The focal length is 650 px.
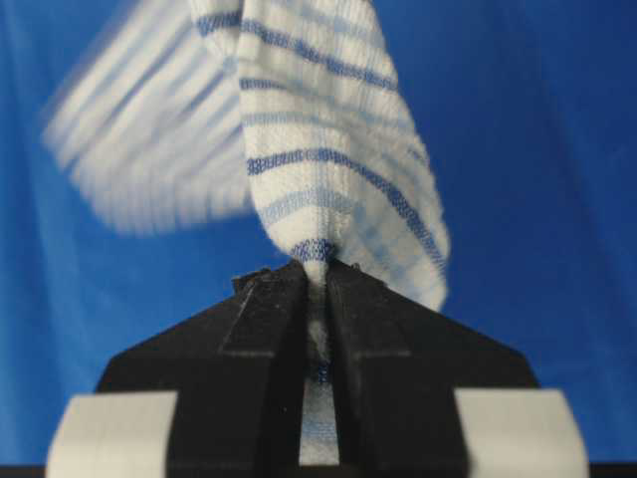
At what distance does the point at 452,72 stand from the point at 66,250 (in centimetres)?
23.1

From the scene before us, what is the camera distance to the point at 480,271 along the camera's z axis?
344 millimetres

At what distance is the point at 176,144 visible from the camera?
34.8 centimetres

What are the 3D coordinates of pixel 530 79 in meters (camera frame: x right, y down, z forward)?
(0.121, -0.095, 0.364)

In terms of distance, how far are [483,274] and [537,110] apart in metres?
0.099

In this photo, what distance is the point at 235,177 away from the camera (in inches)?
13.52

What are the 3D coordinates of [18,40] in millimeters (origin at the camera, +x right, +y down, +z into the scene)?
(-162, -114, 354)

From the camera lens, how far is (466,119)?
14.14 inches

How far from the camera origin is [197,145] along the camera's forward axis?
0.347m

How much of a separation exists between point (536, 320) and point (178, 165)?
0.676 feet

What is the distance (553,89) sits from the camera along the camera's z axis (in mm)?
364

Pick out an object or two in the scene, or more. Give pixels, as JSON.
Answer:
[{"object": "towel", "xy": [318, 149]}]

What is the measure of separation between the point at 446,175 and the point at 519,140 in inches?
1.80

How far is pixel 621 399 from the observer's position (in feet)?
1.085

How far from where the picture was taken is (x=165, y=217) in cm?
34.1
